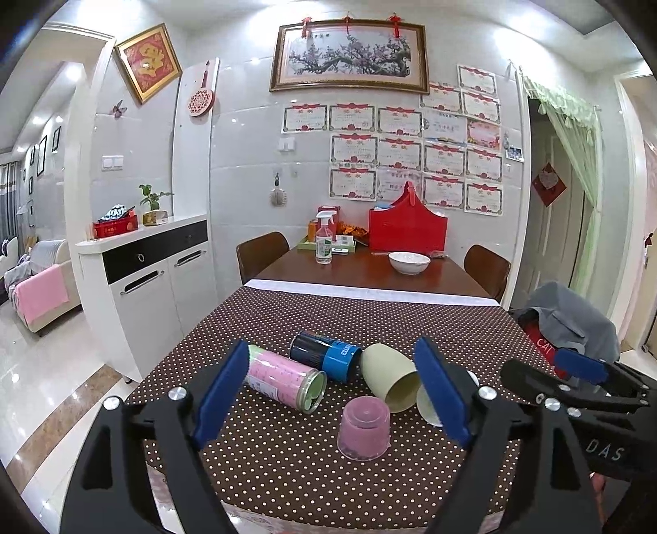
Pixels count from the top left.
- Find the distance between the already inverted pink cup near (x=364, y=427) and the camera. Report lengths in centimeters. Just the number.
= 24.3
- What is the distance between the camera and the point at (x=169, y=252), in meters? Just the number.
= 1.228
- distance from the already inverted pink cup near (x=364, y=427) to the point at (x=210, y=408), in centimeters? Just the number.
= 22.6
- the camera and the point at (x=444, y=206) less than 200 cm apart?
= yes
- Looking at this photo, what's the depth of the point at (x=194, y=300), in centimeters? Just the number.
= 147.4
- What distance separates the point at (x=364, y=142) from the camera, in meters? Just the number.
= 1.321
